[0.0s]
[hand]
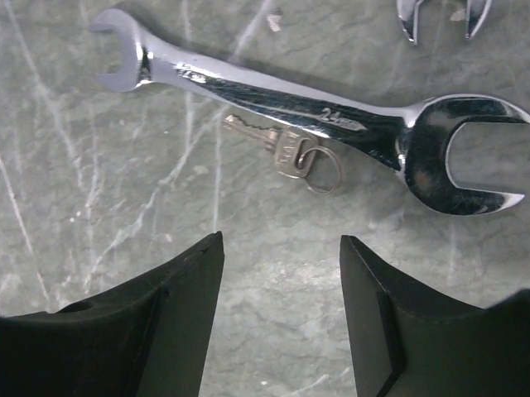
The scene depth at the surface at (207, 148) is 20 cm.
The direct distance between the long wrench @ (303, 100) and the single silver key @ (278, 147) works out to 3 cm.
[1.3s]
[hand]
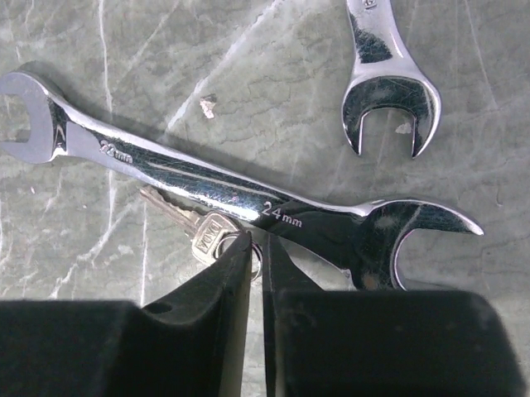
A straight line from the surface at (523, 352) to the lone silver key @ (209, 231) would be 13 cm long.
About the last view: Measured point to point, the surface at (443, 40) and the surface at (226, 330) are 11 cm apart.
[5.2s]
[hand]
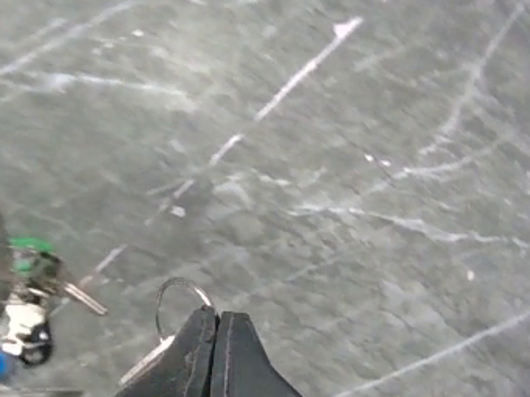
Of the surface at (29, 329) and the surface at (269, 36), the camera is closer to the surface at (29, 329).
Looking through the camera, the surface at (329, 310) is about 39 cm away.
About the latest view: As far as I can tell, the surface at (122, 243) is 41 cm from the camera.
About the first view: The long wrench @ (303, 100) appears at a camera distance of 16 cm.
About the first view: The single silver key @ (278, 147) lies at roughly 17 cm from the camera.
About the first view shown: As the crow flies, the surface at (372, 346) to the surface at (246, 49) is 14 cm.
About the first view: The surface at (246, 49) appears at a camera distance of 17 cm.
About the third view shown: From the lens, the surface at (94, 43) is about 45 cm away.
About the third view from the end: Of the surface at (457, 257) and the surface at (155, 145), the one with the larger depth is the surface at (155, 145).
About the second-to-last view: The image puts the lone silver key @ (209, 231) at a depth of 16 cm.
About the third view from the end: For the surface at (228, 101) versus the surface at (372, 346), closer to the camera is the surface at (372, 346).
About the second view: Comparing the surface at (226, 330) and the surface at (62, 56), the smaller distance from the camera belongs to the surface at (226, 330).
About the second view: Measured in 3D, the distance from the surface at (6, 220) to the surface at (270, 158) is 16 cm.
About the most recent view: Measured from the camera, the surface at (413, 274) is 40 cm away.
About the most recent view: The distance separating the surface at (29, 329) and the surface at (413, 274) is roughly 23 cm.
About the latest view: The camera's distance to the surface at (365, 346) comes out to 39 cm.
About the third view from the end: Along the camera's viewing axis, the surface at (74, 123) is 25 cm out.
